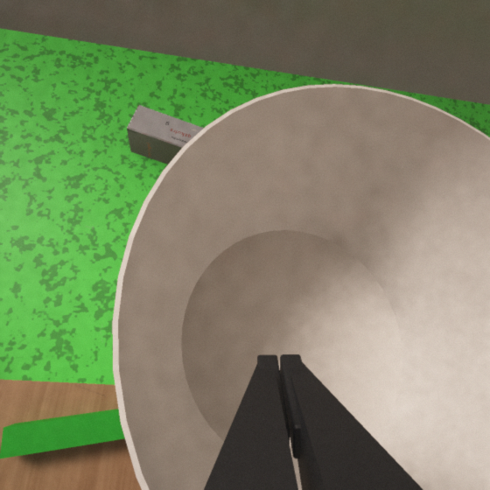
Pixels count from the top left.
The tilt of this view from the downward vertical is 24°.
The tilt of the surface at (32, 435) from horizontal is 0°.
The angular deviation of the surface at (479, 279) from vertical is 9°.
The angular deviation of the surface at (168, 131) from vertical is 90°.
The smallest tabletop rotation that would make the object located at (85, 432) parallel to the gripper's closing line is 6°.
